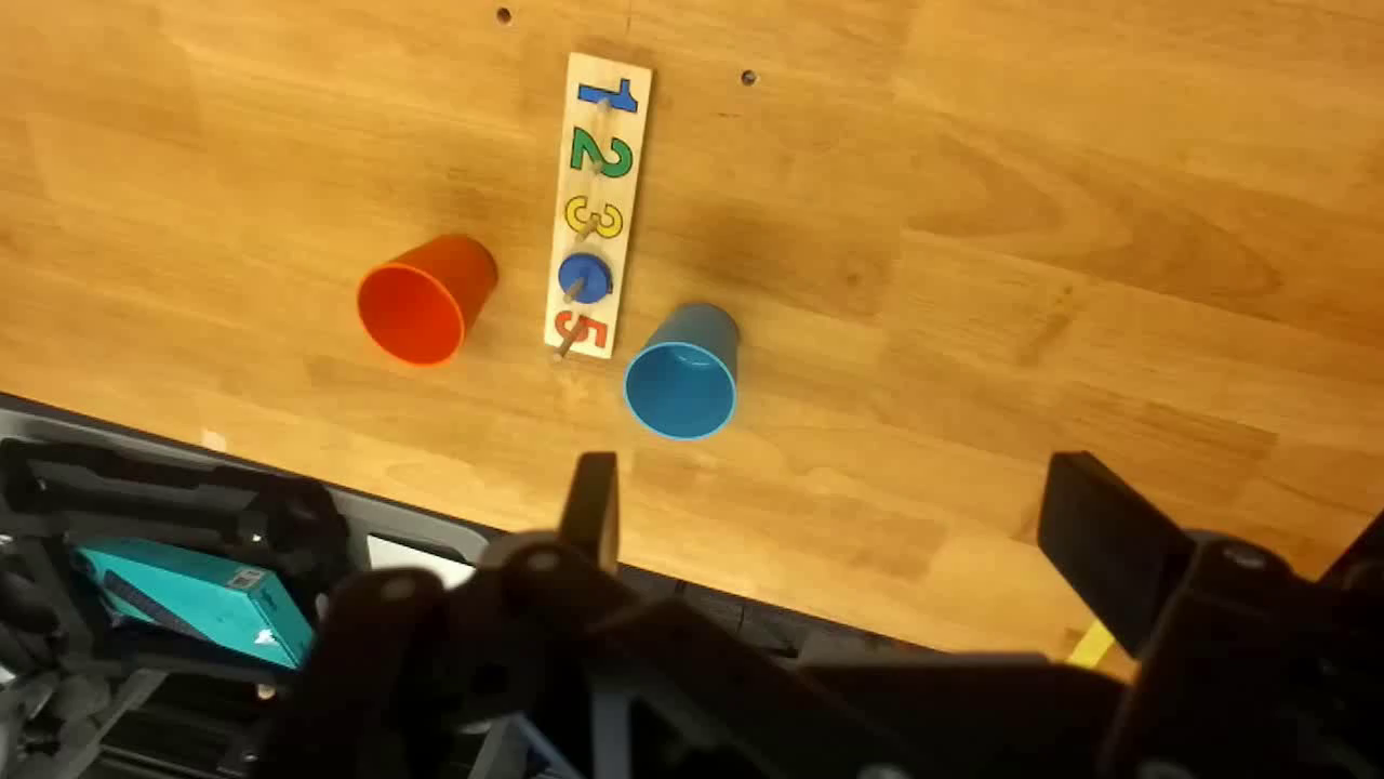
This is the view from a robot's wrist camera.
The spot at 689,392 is 35 mm above the table.
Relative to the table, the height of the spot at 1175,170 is 0 mm.
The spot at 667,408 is 61 mm above the table.
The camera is 522 mm above the table.
